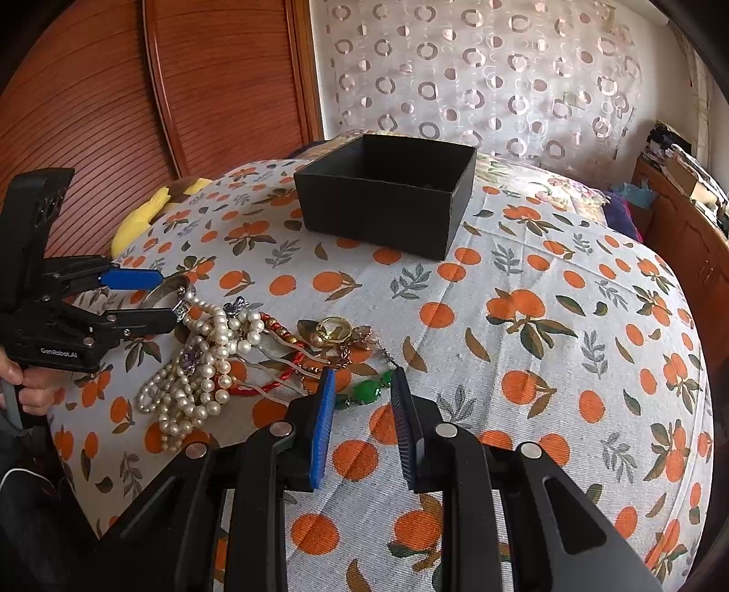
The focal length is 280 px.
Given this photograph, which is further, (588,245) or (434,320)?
(588,245)

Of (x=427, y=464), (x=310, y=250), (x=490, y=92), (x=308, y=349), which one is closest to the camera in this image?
(x=427, y=464)

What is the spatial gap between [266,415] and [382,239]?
5.91 inches

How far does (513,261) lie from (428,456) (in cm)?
18.3

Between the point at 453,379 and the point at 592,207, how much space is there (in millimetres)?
1191

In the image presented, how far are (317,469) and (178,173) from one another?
3.296ft

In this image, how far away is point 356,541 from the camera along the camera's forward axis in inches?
3.56

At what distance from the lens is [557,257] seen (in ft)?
0.657

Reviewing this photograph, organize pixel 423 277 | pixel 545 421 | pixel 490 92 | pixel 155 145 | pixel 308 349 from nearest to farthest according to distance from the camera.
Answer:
pixel 545 421
pixel 308 349
pixel 423 277
pixel 155 145
pixel 490 92

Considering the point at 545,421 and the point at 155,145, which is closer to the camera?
the point at 545,421

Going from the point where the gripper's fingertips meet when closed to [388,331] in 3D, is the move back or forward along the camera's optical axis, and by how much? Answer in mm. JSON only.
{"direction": "forward", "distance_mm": 36}

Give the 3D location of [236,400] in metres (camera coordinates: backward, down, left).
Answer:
(-0.140, 0.052, 0.071)

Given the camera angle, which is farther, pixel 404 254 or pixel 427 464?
pixel 404 254

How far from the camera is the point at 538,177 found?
93.9 cm

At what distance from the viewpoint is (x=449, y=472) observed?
0.063 metres

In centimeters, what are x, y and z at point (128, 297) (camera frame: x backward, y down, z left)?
(-21.2, -1.0, 23.9)

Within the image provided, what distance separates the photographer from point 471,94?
1.397 metres

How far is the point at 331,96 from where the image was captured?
1.799m

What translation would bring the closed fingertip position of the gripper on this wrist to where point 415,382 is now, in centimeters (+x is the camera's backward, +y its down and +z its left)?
(-1.3, 0.3, -2.7)

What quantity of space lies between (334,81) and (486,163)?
1.549 m

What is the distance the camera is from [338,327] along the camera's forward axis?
17.0 cm

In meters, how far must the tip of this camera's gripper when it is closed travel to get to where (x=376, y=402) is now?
0.015

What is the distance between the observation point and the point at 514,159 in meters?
1.598

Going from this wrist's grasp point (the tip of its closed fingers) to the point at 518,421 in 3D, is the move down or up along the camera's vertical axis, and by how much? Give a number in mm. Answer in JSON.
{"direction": "down", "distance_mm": 22}

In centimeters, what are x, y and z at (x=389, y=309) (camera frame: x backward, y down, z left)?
(-17.7, 0.1, -1.7)

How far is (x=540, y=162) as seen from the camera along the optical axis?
4.948ft
